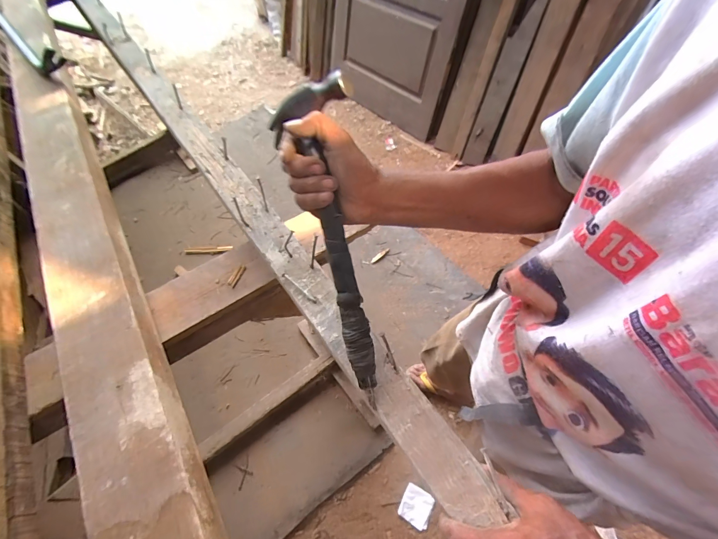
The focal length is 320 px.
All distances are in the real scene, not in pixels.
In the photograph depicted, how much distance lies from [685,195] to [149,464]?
21.73 inches

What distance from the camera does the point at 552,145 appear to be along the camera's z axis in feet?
1.067

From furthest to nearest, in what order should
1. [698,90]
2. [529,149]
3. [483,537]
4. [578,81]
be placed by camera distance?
[529,149], [578,81], [483,537], [698,90]

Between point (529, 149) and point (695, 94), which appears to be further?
point (529, 149)

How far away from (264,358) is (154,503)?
0.887 metres

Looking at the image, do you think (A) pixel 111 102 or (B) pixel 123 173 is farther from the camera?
(A) pixel 111 102

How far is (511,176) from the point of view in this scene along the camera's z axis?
1.168ft

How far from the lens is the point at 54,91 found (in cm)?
76.3

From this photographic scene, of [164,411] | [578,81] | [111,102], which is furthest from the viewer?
[111,102]

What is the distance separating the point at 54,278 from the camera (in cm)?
51.8

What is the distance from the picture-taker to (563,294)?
27.1 cm

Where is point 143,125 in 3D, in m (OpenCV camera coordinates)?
(-1.338, -0.895, 2.010)

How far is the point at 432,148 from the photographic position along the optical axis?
5.646ft

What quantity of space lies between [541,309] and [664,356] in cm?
13.2

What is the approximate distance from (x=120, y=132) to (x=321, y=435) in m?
2.097

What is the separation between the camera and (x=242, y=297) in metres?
0.567

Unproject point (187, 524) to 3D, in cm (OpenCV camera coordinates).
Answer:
(-19.1, 28.4, 36.1)

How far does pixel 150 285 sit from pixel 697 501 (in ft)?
5.278

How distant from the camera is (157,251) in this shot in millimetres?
1461

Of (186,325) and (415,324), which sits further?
(415,324)

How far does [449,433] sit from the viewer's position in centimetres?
35.2

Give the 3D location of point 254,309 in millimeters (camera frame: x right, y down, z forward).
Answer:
(-202, 77, 627)

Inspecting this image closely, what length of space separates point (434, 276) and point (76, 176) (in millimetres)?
1199
